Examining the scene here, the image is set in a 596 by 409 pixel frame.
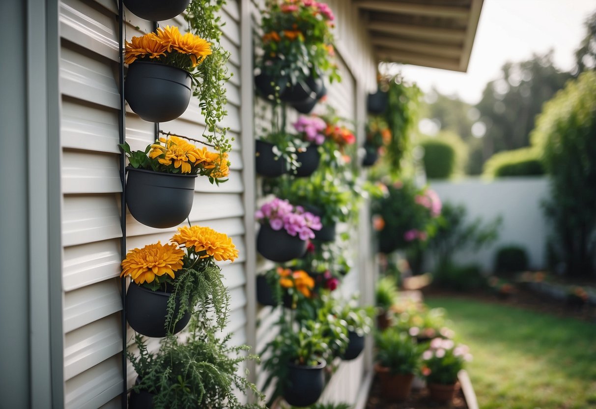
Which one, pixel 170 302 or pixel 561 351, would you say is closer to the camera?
pixel 170 302

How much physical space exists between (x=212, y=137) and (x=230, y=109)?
1.45ft

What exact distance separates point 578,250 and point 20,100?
28.7 feet

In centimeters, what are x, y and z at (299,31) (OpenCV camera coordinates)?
(1, -76, 194)

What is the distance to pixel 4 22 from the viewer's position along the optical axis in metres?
0.99

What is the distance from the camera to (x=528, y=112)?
23.2m

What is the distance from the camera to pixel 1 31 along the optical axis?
0.99 m

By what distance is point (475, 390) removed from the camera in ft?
13.3

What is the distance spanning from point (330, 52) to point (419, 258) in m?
7.08

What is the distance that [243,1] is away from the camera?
1832mm

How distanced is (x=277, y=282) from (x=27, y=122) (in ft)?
4.02

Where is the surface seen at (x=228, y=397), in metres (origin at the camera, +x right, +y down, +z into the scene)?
(-0.19, 0.54, 1.22)

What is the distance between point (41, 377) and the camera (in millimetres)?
979

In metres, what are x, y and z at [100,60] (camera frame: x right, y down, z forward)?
(-0.51, -0.37, 1.12)

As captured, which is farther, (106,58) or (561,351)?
(561,351)

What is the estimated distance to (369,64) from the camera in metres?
4.59

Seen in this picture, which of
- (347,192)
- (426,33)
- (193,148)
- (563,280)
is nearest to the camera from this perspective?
(193,148)

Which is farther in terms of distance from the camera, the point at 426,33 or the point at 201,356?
the point at 426,33

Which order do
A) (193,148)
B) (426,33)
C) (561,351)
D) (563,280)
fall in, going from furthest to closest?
1. (563,280)
2. (561,351)
3. (426,33)
4. (193,148)

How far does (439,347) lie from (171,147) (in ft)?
11.3

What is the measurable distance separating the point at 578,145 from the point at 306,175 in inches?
271

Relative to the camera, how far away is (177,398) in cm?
116

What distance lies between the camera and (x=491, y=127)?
25.0m
